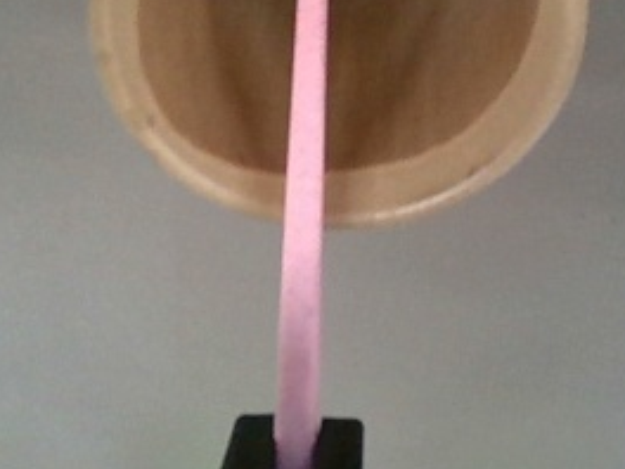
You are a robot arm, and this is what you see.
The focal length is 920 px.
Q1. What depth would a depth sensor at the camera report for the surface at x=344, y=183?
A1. 17.6 centimetres.

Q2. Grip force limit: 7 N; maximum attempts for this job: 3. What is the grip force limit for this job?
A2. The grip force limit is 7 N.

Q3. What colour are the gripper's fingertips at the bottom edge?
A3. Black

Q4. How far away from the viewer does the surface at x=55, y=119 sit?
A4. 31.5 centimetres.

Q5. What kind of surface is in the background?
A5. A plain grey surface

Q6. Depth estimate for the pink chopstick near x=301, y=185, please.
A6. 16.5 centimetres.

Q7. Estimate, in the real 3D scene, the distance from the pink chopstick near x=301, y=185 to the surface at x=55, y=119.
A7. 17.5 centimetres.

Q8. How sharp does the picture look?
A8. The picture is somewhat soft and grainy, with little fine detail.

